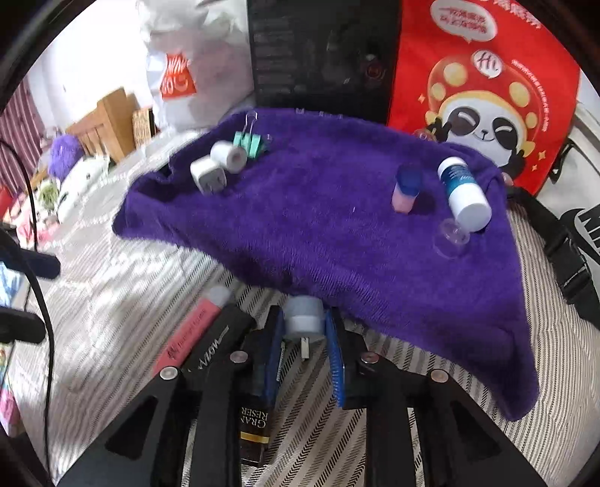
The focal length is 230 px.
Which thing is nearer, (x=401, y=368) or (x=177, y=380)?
(x=177, y=380)

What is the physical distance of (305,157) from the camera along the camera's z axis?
23.7 cm

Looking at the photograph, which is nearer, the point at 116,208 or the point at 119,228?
the point at 119,228

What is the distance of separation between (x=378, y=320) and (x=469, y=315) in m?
0.077

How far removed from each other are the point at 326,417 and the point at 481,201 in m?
0.190

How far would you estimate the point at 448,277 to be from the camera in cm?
14.3

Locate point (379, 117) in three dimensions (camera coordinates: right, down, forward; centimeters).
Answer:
(9.8, -17.9, 25.3)

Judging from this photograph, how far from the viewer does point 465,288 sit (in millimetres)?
137

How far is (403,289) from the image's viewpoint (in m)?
0.141

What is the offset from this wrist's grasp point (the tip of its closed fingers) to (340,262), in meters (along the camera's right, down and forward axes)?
(0.023, -0.031, 0.026)

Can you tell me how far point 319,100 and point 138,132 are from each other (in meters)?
0.721

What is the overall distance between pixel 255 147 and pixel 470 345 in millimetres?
265

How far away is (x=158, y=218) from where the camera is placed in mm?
158

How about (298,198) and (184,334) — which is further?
(298,198)

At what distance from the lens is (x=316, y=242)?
166 mm

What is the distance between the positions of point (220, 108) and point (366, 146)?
0.809 ft

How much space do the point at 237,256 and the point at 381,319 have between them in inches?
3.38

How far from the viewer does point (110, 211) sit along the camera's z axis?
22.0cm

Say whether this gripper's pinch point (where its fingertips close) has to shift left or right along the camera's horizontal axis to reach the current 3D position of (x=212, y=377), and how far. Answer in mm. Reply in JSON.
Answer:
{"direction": "left", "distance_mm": 32}

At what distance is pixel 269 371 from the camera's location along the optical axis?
74 mm

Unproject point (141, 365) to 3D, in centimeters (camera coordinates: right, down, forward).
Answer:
(-11.1, 7.6, 11.4)

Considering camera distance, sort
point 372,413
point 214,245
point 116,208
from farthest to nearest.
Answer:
point 116,208, point 214,245, point 372,413

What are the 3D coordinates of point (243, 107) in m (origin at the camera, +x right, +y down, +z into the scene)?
(-0.103, -0.247, 0.322)

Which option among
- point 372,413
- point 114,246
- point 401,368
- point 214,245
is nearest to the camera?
point 372,413

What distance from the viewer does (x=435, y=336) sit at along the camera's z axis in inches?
3.91

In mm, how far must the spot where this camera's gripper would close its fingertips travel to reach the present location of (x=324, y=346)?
20

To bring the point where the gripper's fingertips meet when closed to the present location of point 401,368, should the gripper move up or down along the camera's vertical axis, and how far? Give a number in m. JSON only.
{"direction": "down", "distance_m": 0.030}
